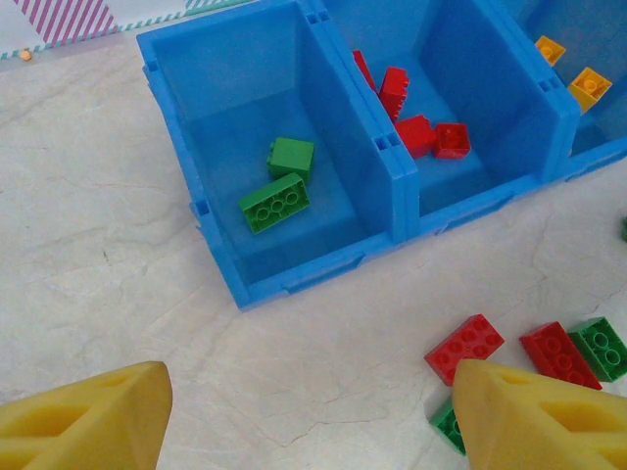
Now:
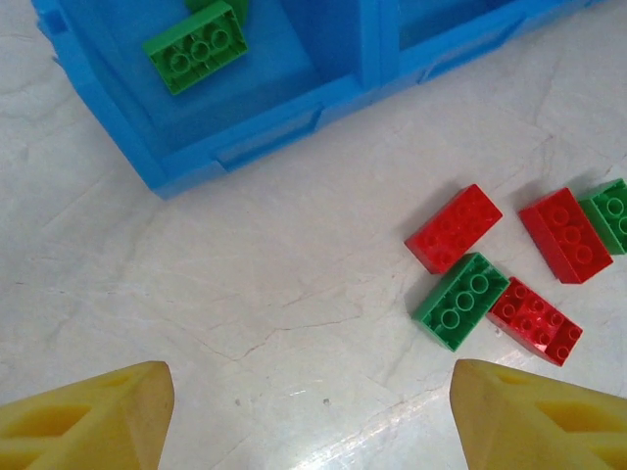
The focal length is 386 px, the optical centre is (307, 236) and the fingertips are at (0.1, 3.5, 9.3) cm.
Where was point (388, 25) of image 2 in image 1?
[411, 206]
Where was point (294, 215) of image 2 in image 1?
[337, 329]
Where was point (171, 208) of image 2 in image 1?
[244, 316]
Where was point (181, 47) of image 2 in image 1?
[264, 203]
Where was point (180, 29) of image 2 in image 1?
[266, 192]
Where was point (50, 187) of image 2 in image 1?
[159, 295]
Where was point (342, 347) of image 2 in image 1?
[370, 443]
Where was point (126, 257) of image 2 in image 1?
[207, 352]
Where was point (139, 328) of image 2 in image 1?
[211, 411]
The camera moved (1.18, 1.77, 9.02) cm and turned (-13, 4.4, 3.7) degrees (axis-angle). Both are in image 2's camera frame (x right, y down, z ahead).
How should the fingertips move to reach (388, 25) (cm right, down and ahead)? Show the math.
In image 1: (411, 206)
Lens distortion: small
With the camera's turn undone = (411, 206) rotated by (13, -4.4, -3.7) degrees = (379, 110)
Disparity in y = 110 - 25 = 85 px
Pixels from centre = 110 - 236 = -126 px
Depth = (focal length * move down - pixels from centre * move ahead) / disparity = (386 * 1.77 - (-126) * 9.02) / 85 = (683.22 - (-1136.52)) / 85 = 1819.74 / 85 = 21.4 cm
Right of the camera = (x - centre x) * depth / focal length = (388 - 307) * 21.4 / 386 = 4.5 cm
Down from the camera = (y - centre y) * depth / focal length = (25 - 236) * 21.4 / 386 = -11.7 cm
Offset = (right, down, depth) - fingertips = (4.5, -11.7, 21.4) - (0.1, 3.5, 9.3) = (4.4, -15.2, 12.1) cm
Would the fingertips close on that exact spot? no
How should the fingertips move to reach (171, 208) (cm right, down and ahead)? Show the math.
In image 1: (244, 316)
Lens distortion: small
With the camera's turn undone = (244, 316) rotated by (13, -4.4, -3.7) degrees = (217, 233)
Disparity in x = 217 - 171 = 46 px
Pixels from centre = 217 - 307 = -90 px
Depth = (focal length * move right - pixels from centre * move ahead) / disparity = (386 * 1.18 - (-90) * 9.02) / 46 = (455.48 - (-811.8)) / 46 = 1267.28 / 46 = 27.5 cm
Right of the camera = (x - centre x) * depth / focal length = (171 - 307) * 27.5 / 386 = -9.7 cm
Down from the camera = (y - centre y) * depth / focal length = (208 - 236) * 27.5 / 386 = -2.0 cm
Offset = (right, down, depth) - fingertips = (-9.7, -2.0, 27.5) - (0.1, 3.5, 9.3) = (-9.8, -5.5, 18.2) cm
Would the fingertips close on that exact spot? no
